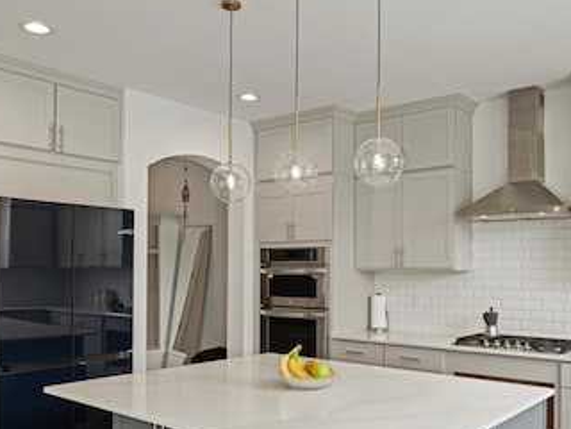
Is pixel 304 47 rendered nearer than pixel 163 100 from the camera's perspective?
Yes

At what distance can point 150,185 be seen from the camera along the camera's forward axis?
21.9 feet

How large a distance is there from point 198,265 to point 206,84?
237cm

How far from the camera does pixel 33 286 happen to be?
365 centimetres

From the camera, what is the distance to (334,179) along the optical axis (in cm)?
487

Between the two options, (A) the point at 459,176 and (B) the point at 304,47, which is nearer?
(B) the point at 304,47

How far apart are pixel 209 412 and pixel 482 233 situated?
3.12m

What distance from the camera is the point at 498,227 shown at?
4.54 meters

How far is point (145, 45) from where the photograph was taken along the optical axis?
364cm

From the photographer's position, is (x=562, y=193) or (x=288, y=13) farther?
(x=562, y=193)

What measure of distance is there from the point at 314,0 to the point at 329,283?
239 centimetres

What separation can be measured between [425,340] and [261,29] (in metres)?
2.48

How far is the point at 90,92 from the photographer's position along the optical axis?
4.36 metres

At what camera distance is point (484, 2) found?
294 cm

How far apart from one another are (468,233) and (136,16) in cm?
285

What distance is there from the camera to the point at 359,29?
3.31 metres

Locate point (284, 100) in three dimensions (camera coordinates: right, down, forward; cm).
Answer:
(0, -86, 473)

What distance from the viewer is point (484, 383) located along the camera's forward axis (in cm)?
262

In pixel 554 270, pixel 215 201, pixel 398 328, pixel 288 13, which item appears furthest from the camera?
pixel 215 201

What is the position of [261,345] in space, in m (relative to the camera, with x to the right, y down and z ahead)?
(-0.20, 1.15, 5.17)

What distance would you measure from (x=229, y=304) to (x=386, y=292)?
4.56 feet

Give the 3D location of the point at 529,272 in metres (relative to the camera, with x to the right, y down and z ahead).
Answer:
(1.81, 0.43, 4.35)

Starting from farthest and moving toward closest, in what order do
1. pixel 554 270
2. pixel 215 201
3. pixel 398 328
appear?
pixel 215 201
pixel 398 328
pixel 554 270
